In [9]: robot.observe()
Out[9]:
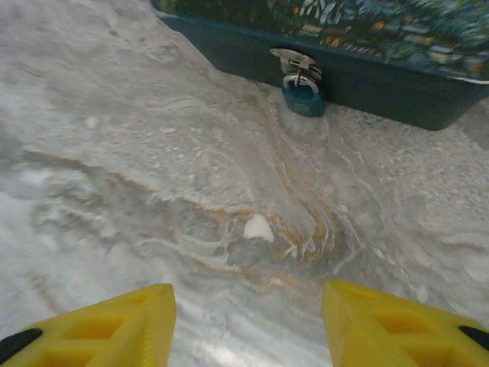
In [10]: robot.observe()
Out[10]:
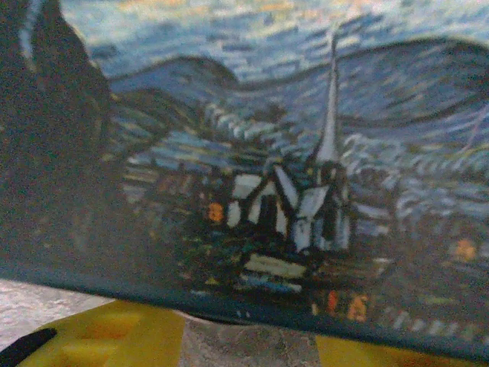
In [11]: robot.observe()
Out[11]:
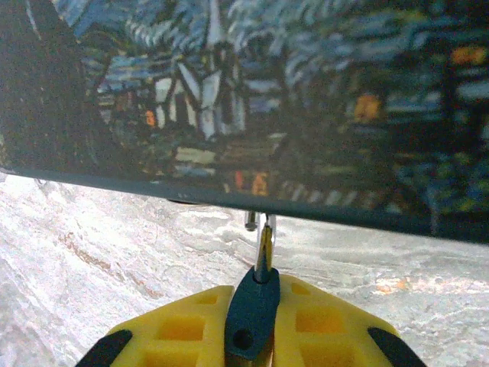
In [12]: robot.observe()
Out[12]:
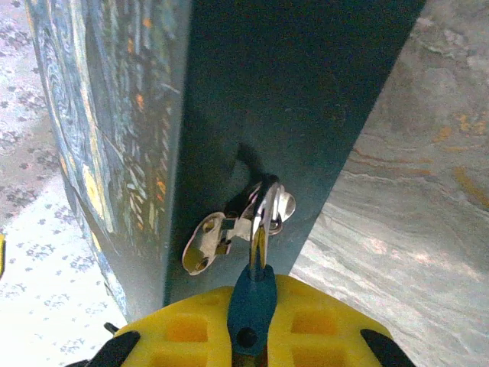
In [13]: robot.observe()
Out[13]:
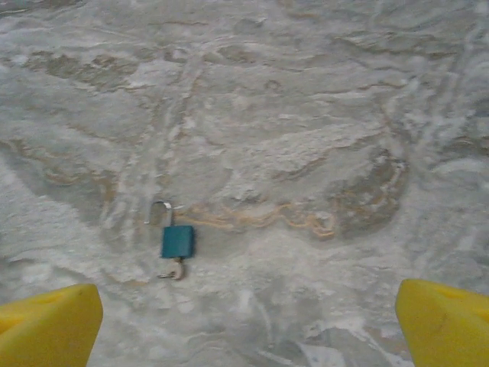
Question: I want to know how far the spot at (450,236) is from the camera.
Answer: 23.4 centimetres

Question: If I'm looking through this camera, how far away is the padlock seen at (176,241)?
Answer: 23.6 centimetres

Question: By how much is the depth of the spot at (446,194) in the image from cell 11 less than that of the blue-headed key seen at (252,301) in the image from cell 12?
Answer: 3.0 centimetres

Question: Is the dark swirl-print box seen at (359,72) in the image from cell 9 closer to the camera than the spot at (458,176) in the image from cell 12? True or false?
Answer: false

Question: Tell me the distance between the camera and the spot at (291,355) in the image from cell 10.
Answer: 10.8 centimetres

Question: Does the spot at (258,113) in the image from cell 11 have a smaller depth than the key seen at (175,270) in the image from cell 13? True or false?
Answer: true

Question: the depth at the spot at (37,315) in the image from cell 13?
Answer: 7.1 centimetres

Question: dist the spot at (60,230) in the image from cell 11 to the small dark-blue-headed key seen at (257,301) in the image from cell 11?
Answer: 24.4 centimetres

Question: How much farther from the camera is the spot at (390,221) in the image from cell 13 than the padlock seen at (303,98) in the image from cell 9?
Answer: 6.4 centimetres

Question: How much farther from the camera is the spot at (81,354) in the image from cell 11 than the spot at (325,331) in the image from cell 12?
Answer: 22.2 centimetres

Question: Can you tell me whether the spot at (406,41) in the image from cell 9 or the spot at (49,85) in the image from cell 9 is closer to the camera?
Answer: the spot at (406,41) in the image from cell 9

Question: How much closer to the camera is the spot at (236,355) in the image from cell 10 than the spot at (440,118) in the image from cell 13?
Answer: 15.8 centimetres

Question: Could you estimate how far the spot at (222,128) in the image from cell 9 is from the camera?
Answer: 22.2 centimetres

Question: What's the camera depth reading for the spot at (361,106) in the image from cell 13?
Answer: 27.5 centimetres

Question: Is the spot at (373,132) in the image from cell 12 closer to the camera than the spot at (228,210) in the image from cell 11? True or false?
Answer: true

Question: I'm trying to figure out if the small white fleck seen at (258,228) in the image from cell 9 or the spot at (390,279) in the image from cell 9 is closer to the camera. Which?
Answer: the spot at (390,279) in the image from cell 9

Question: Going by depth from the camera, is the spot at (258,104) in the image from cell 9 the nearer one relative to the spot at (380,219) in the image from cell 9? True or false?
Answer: false

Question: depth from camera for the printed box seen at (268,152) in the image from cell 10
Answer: 4.3 centimetres

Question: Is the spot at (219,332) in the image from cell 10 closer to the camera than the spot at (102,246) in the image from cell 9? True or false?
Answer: true

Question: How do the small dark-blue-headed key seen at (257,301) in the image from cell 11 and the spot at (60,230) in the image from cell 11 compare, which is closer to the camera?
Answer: the small dark-blue-headed key seen at (257,301) in the image from cell 11

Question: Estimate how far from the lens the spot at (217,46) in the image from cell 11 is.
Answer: 5.2 centimetres

